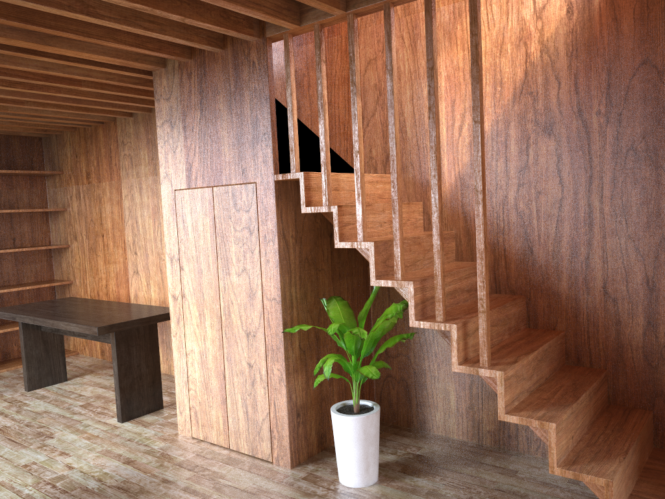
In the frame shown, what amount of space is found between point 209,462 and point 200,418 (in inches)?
14.2

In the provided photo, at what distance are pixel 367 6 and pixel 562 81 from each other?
1065mm

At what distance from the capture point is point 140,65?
3382mm

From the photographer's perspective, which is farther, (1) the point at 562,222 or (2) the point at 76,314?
(2) the point at 76,314

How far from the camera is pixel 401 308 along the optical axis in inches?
110

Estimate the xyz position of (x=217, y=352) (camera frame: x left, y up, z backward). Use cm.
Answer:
(74, -59, -342)

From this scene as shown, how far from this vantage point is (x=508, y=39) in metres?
3.03

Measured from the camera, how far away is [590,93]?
2.81 m

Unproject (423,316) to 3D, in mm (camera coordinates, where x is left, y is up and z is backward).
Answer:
(-370, -288, -2626)

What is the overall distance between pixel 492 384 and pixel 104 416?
2825mm

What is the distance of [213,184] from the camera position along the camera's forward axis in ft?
10.8

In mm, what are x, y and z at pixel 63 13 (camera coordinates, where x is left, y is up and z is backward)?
(1204, 1031, -2487)

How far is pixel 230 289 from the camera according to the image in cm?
329

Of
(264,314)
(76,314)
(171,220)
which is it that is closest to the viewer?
(264,314)

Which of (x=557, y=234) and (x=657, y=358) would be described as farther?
(x=557, y=234)

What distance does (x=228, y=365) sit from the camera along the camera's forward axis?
3.37m

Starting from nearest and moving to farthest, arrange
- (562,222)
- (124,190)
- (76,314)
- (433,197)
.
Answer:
(433,197) → (562,222) → (76,314) → (124,190)

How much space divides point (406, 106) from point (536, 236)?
1.09m

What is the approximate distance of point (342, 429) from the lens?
2.86 metres

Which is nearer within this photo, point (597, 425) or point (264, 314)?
point (597, 425)

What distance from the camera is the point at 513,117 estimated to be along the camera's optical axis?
3.05m

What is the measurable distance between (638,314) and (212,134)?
2.43 m

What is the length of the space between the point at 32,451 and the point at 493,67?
139 inches
